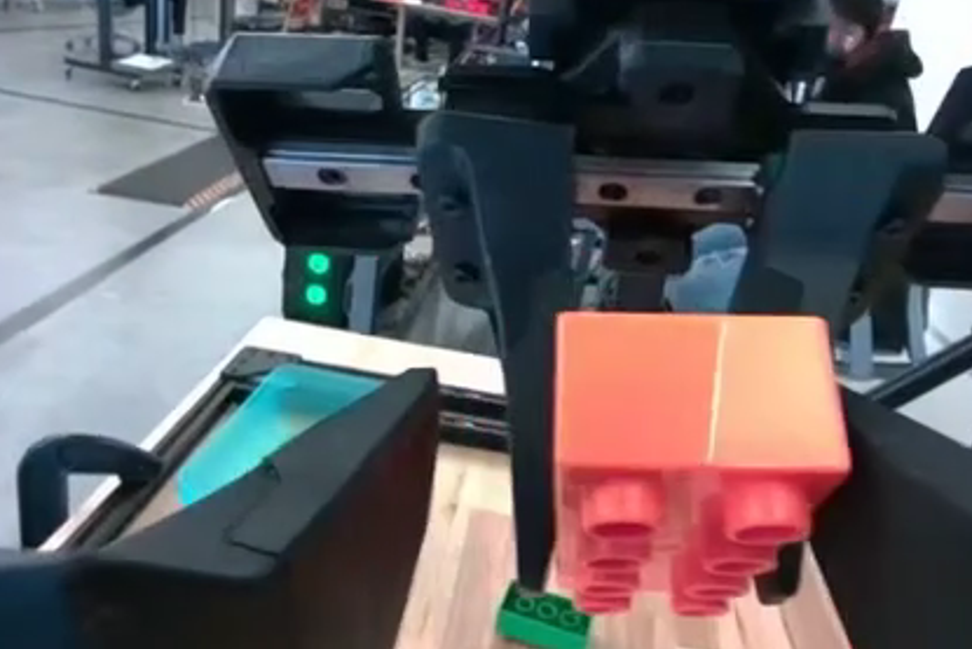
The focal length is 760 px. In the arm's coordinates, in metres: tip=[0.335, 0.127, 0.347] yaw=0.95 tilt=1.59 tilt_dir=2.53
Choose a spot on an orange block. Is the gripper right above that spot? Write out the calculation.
Orange block: pixel (701, 448)
Spot straight below the gripper: below the image
Gap right in the image ≈ 0.005 m
Gap up in the image ≈ -0.023 m, ignoring height (the point only appears above the landing spot because of the viewpoint)
Image right, in the arm's axes = (cos(yaw), sin(yaw)) = (cos(0.95), sin(0.95)) = (0.582, 0.813)
Image up, in the arm's axes = (-sin(yaw), cos(yaw)) = (-0.813, 0.582)
Move = gap right × image right + gap up × image up = 0.005 × (0.582, 0.813) + (-0.023) × (-0.813, 0.582) = (0.022, -0.009) m
Goal = tip + move = (0.335, 0.127) + (0.022, -0.009) = (0.357, 0.118) m
Length of the move = √(0.022² + (-0.009)²) = 0.024 m
Lined up (within 0.02 m)? 0.024 ≥ 0.02, so no
